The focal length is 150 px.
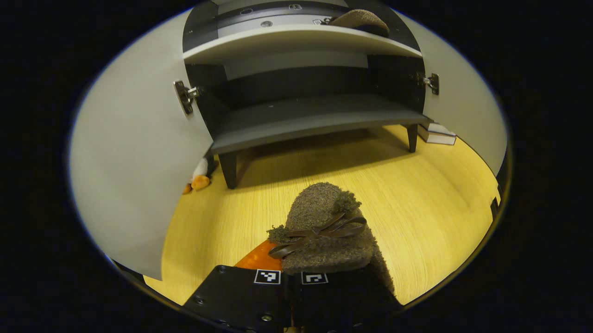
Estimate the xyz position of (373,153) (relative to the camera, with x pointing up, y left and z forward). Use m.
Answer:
(0.043, -0.192, 0.330)

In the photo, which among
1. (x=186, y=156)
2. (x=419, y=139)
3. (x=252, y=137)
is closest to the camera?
(x=186, y=156)

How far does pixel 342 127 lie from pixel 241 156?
29.8 cm

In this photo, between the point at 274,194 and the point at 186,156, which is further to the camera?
the point at 274,194

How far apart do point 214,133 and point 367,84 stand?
52.6 cm

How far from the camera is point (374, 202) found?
22.6cm

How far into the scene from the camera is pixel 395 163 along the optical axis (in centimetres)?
28.9

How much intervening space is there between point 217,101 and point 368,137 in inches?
16.73

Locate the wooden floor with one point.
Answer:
[435,194]

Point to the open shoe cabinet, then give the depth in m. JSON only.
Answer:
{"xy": [305, 115], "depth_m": 0.254}

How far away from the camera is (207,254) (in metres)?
0.184

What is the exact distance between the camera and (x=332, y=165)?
1.046ft

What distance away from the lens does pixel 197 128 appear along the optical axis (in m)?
0.179

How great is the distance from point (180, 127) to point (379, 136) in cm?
46.9

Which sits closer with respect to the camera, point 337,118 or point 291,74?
point 337,118

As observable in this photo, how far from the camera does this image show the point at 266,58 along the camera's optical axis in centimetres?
33.4

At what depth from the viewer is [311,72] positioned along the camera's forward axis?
379mm

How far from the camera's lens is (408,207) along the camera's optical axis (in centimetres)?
19.8

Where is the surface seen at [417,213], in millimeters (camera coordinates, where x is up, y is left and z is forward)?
(-90, -213, 183)
